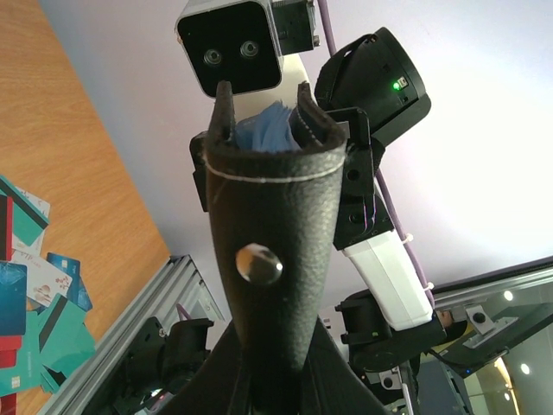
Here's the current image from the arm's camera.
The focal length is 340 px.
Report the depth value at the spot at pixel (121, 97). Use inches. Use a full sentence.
From where the picture was taken, the spot at pixel (121, 97) is about 26.4 inches away.
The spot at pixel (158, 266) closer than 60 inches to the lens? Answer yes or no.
yes
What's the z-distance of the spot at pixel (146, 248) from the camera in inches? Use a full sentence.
The distance from the camera to the spot at pixel (146, 248) is 26.2 inches.
